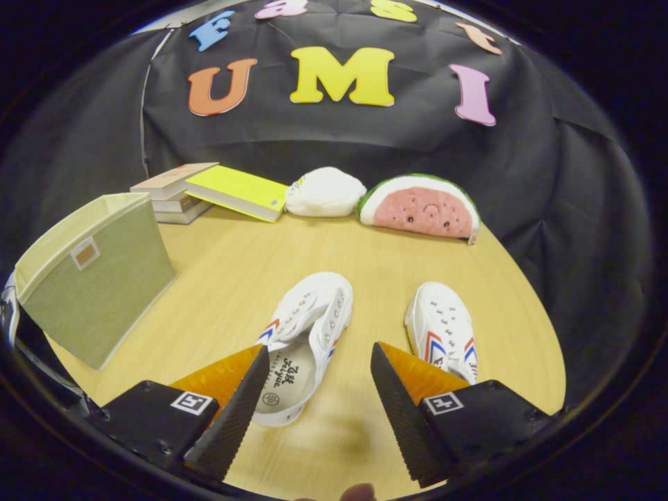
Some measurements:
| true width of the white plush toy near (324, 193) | 0.19m |
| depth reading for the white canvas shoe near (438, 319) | 0.22m |
